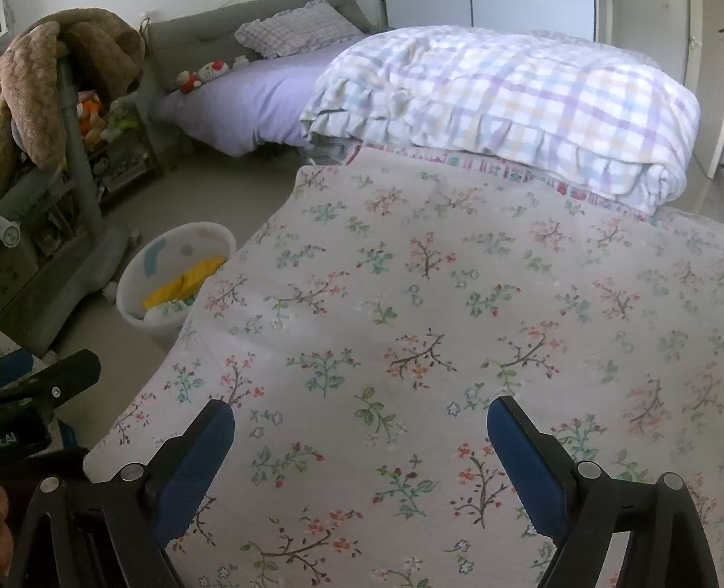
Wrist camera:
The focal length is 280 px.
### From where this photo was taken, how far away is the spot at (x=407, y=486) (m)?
0.189 metres

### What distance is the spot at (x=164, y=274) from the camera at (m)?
0.456 metres

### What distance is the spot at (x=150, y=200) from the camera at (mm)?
1253 millimetres

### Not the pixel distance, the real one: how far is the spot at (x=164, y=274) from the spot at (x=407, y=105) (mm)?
474 millimetres

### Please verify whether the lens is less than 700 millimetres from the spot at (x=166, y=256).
Yes

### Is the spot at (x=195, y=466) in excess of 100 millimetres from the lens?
No

